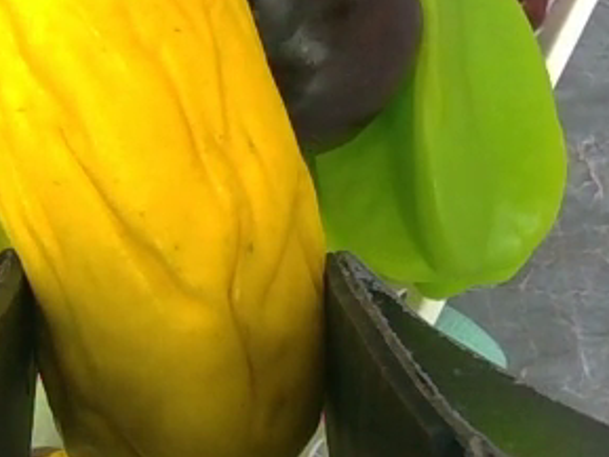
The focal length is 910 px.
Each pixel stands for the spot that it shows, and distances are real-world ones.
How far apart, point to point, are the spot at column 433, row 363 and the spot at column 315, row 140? About 99 millimetres.
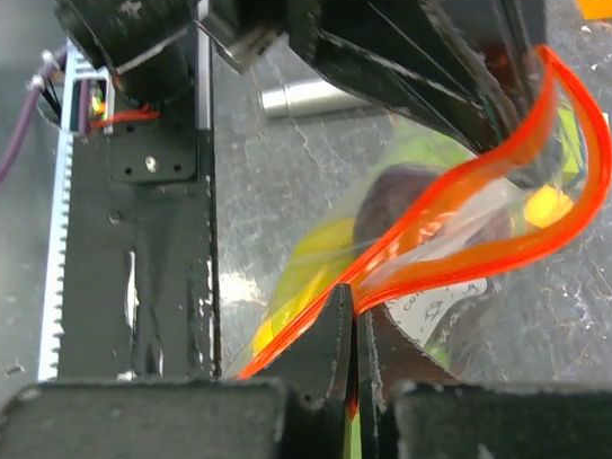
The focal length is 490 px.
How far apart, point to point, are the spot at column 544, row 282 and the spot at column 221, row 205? About 282 millimetres.
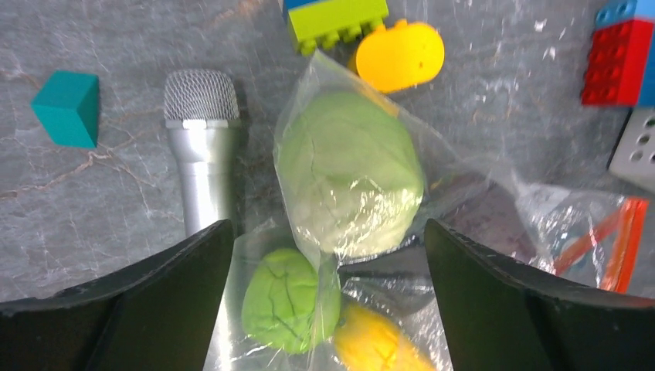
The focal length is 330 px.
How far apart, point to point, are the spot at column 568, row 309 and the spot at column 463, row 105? About 236 millimetres.
